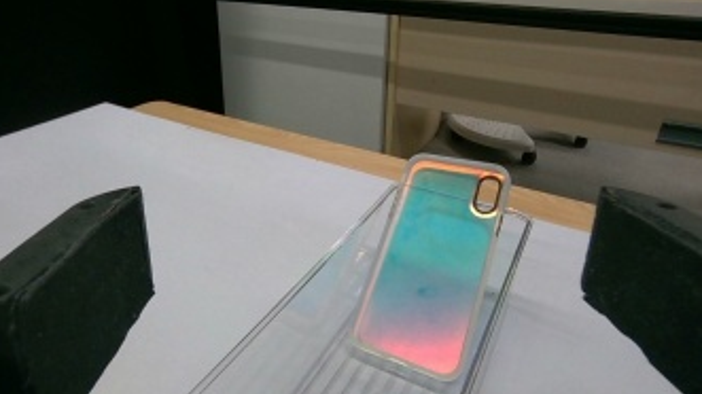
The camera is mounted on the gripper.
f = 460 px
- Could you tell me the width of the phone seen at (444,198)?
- 7.0 cm
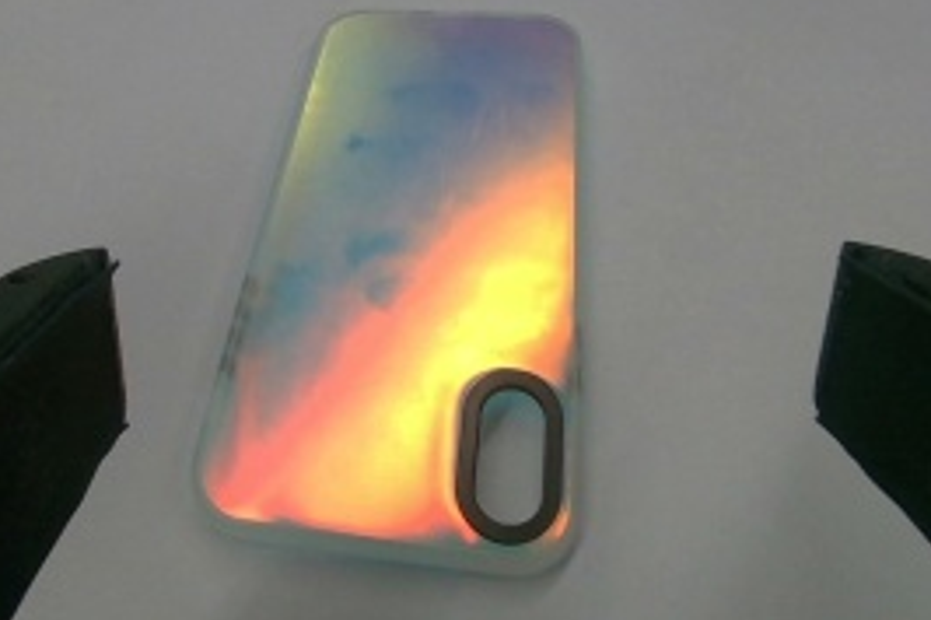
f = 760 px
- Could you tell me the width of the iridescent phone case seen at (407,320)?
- 7.6 cm
